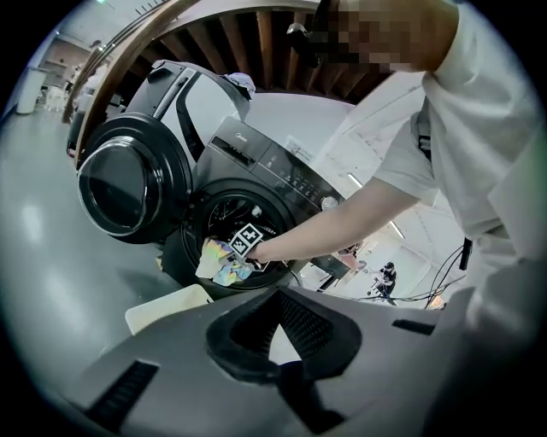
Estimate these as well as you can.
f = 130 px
Q1. Locate any machine and estimate the distance from the camera (millimeters).
A1. 282,163, 409mm

